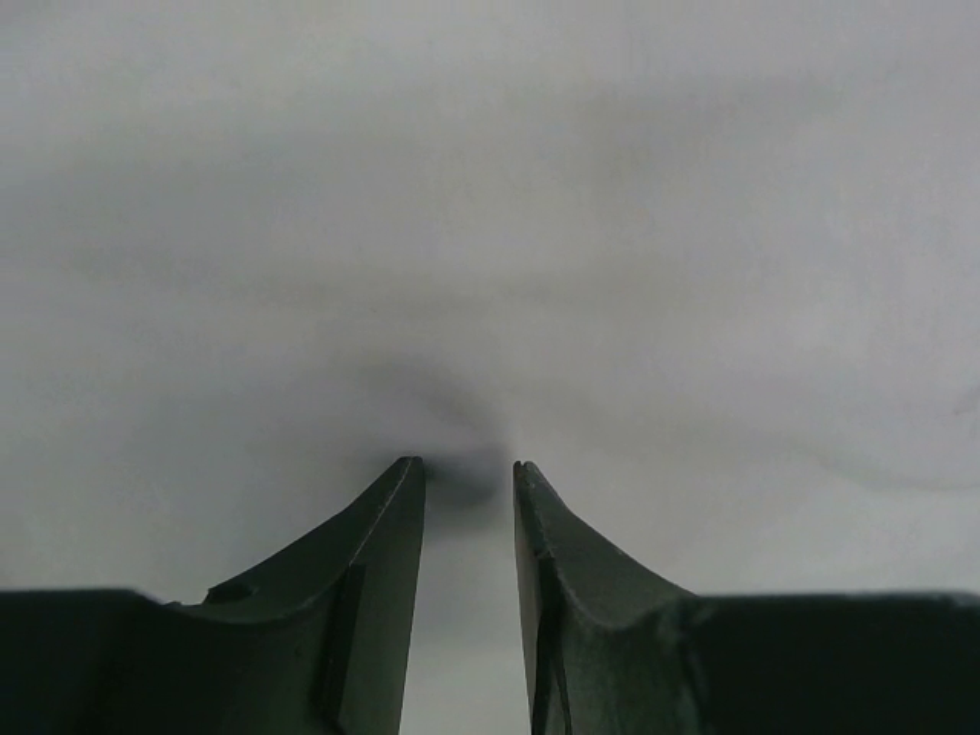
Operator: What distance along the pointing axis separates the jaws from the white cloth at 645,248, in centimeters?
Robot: The white cloth at 645,248: 5 centimeters.
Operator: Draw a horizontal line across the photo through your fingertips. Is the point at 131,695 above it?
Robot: No.
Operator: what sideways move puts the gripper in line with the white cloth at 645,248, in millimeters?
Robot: 47 millimeters right.
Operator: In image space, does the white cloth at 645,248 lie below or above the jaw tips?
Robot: The white cloth at 645,248 appears above the jaw tips in the photo.
